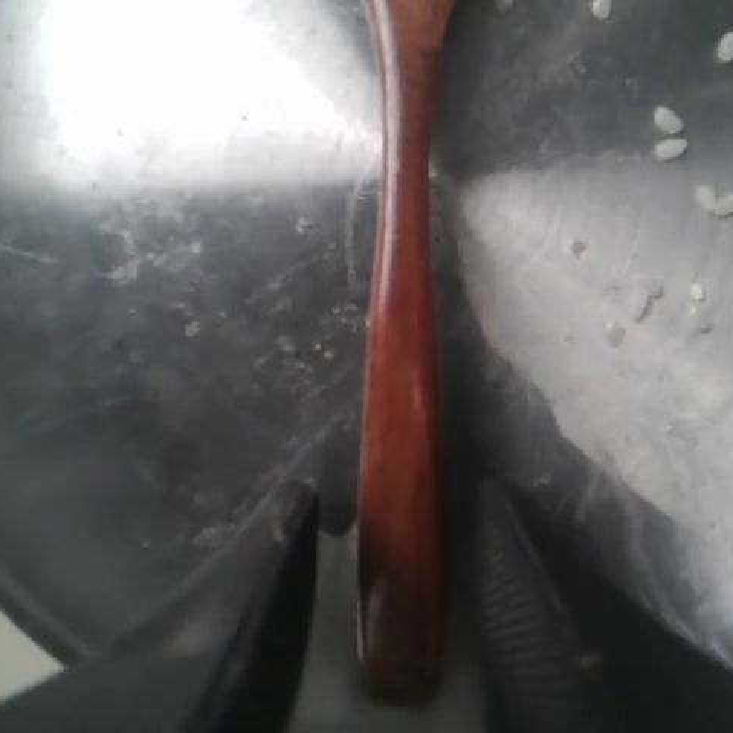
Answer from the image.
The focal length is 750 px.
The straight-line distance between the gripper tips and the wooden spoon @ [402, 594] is 0.9 centimetres.
